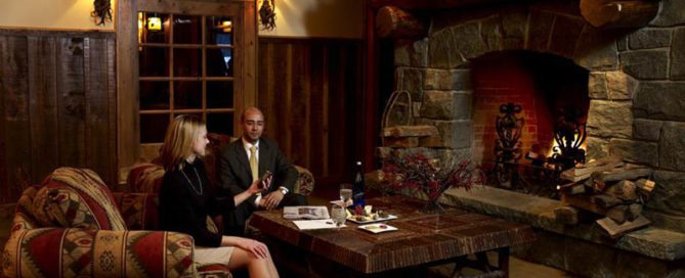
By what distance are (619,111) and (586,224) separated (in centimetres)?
66

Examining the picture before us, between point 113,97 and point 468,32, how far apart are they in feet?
9.04

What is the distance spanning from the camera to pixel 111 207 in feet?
11.3

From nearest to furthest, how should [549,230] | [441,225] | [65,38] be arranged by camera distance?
1. [441,225]
2. [549,230]
3. [65,38]

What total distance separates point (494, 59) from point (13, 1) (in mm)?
3502

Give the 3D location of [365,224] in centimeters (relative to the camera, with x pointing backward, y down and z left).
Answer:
(-393, 42, -11)

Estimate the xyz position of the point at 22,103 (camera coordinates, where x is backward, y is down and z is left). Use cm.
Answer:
(-581, -26, 234)

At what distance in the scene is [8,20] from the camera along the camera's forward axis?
18.6 ft

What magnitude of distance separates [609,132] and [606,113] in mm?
107

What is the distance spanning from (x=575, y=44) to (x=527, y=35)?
0.42 m

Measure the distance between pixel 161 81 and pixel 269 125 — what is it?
1.12m

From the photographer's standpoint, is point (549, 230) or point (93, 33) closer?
point (549, 230)

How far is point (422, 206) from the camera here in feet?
14.4

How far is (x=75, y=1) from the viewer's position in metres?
5.92

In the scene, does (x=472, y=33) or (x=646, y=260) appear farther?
(x=472, y=33)

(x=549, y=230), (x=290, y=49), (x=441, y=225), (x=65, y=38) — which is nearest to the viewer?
(x=441, y=225)

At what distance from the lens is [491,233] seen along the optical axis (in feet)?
12.6

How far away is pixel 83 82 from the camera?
6.02 meters

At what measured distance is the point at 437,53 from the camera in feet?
19.0

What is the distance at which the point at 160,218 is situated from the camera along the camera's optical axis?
356 cm

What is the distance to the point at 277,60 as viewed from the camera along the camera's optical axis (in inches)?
278

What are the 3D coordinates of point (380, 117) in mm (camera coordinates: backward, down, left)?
(-6871, -190, -328)

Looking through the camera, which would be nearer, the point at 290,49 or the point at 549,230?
the point at 549,230
